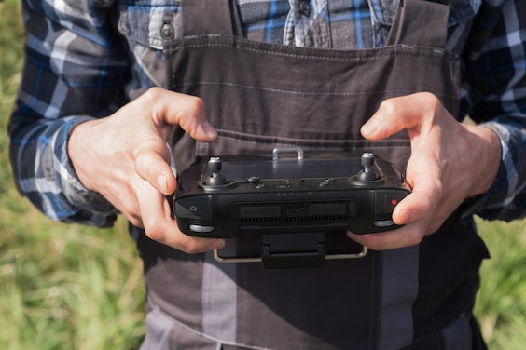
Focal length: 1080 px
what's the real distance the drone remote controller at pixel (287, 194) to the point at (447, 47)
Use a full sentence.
In the real scene, the drone remote controller at pixel (287, 194) and the point at (447, 47) are separated by 22.1 cm, point to point.
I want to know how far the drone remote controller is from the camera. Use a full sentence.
The drone remote controller sits 79.5 cm from the camera.
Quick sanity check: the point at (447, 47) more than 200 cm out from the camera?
No.
